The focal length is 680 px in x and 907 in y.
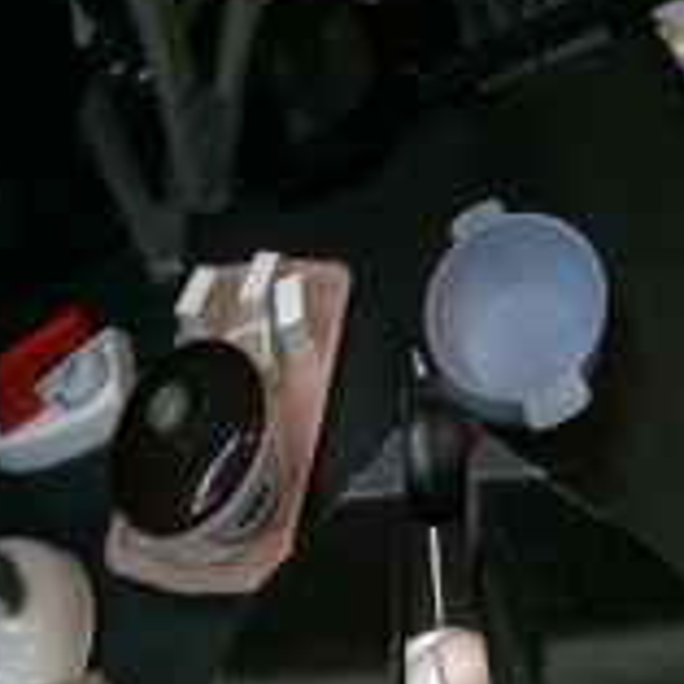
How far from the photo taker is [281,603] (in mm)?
86

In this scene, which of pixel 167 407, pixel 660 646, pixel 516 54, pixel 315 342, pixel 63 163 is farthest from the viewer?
pixel 63 163

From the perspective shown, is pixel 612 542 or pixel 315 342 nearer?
pixel 612 542

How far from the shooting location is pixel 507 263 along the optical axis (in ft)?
1.64

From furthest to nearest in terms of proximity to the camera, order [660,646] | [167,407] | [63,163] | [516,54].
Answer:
[63,163] → [516,54] → [167,407] → [660,646]

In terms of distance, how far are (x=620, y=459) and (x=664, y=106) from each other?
0.892 ft

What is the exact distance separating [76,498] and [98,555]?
0.169 feet

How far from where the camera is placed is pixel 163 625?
1.571 feet

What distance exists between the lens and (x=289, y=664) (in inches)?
3.00

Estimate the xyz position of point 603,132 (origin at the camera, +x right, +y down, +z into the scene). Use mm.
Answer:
(229, -137, 575)

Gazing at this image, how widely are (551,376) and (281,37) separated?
33.0cm

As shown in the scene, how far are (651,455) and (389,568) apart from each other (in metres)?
0.39

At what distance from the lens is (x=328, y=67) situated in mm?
621

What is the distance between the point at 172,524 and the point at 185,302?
0.17 meters

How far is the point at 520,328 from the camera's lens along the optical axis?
49.3 centimetres

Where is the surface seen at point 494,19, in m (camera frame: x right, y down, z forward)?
(0.159, -0.252, 0.696)

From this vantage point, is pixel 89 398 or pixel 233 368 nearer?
pixel 233 368

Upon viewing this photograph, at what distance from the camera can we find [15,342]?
676 millimetres

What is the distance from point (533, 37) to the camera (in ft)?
2.12

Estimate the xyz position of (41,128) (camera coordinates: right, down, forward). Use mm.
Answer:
(-349, -187, 829)

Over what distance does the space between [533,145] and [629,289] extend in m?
0.15

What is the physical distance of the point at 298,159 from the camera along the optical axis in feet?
2.11
